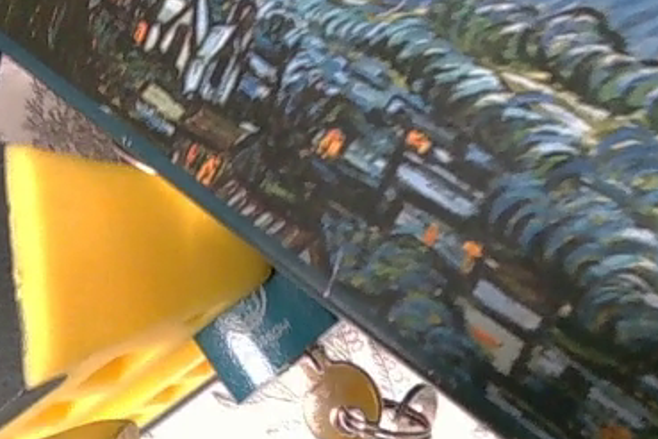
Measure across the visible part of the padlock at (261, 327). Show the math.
Physical span ≈ 1.3 cm
Endpoints: (241, 300), (289, 364)
Apparent span = √((289 − 241)² + (364 − 300)²) = 80 px
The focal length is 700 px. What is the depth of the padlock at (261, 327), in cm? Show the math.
Distance from the camera = focal length × physical span / apparent span = 700 × 1.3 / 80 = 11.4 cm
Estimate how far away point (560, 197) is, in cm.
6.0
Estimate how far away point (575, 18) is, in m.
0.062
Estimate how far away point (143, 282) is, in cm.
10.0
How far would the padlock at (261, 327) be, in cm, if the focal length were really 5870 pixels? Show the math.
Distance from the camera = focal length × physical span / apparent span = 5870 × 1.3 / 80 = 95.4 cm
